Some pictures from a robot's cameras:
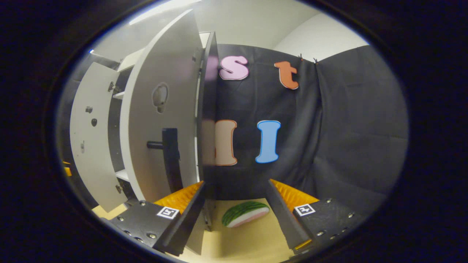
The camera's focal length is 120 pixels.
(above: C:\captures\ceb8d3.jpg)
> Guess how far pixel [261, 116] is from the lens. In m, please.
0.671 m
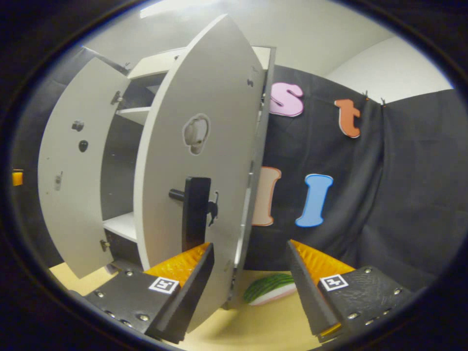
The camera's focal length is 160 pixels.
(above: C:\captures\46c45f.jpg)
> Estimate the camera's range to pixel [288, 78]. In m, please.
0.644 m
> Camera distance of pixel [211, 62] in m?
0.141 m
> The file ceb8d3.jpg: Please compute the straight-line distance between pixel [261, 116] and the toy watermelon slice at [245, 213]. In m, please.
0.628 m
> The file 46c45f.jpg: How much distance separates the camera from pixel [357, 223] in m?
0.638 m
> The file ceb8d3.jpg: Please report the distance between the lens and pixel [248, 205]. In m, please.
0.579 m
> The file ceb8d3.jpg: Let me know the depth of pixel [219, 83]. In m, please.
0.636 m
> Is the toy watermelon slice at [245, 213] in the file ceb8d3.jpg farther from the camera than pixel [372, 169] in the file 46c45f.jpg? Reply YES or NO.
NO
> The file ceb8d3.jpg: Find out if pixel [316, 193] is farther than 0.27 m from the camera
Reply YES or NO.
YES
